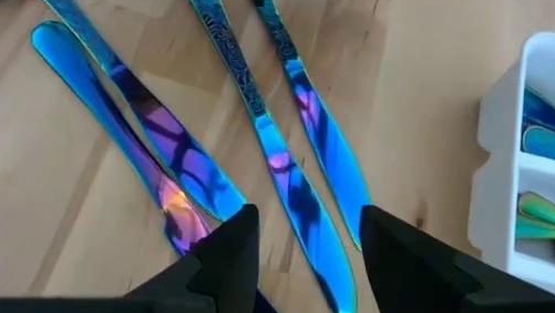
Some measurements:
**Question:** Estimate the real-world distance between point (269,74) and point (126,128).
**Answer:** About 0.084 metres.

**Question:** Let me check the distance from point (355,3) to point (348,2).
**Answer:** 0.005 metres

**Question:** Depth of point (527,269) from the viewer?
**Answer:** The camera is 0.185 metres from point (527,269).

